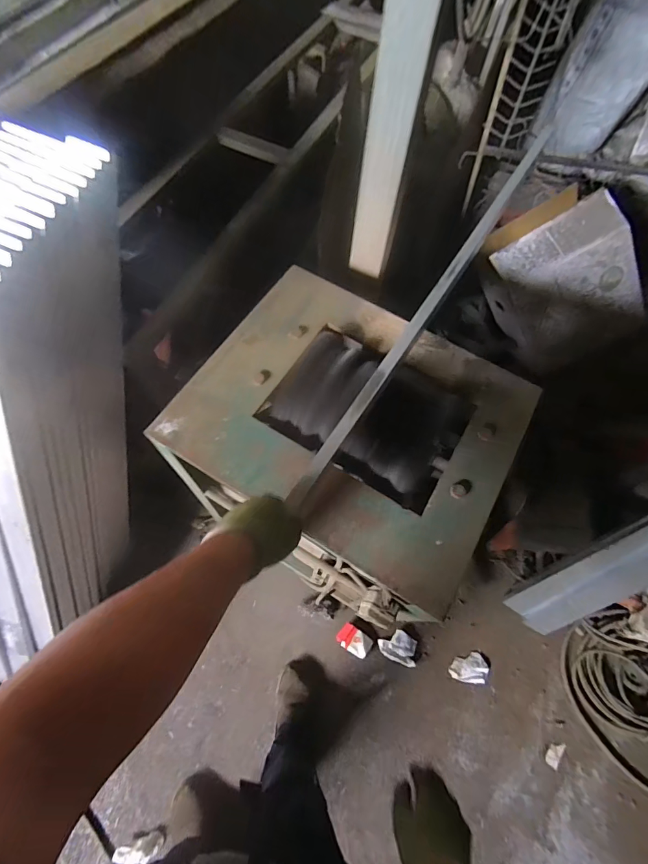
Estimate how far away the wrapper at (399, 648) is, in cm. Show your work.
Opposite edges: (377, 643), (417, 643)
Actual size ≈ 12.7 cm
Apparent size = 417 − 377 = 40 px
Focal length ≈ 400 px
Depth = focal length × actual size ÷ apparent size = 400 × 12.7 ÷ 40 = 127.0 cm
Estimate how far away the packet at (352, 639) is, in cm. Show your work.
Opposite edges: (340, 629), (369, 653)
Actual size ≈ 11.8 cm
Apparent size = √((369 − 340)² + (653 − 629)²) = 38 px
Depth = focal length × actual size ÷ apparent size = 400 × 11.8 ÷ 38 = 124.2 cm
